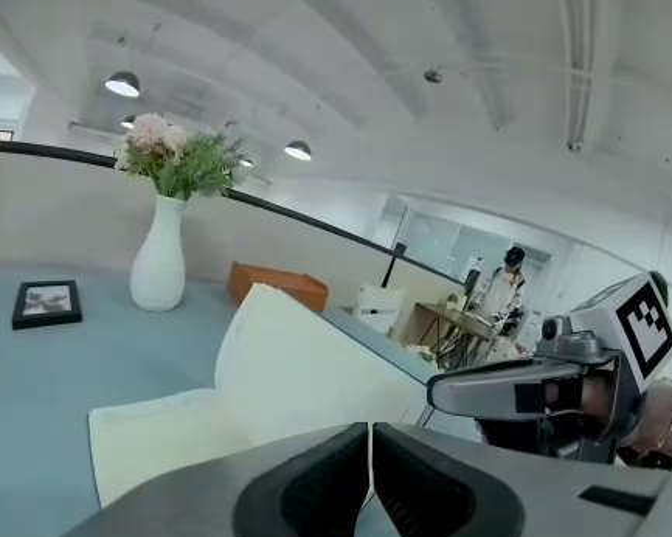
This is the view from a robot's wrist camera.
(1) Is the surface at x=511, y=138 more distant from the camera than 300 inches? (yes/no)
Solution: no
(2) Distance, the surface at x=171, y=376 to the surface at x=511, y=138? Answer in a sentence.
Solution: It comes to 174.3 inches.
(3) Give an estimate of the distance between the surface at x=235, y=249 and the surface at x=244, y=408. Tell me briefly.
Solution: Roughly 22.1 inches in a straight line.
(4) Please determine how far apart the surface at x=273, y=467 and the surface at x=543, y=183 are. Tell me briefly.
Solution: Approximately 158.2 inches.
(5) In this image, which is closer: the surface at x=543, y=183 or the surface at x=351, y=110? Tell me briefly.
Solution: Looks like the surface at x=543, y=183.
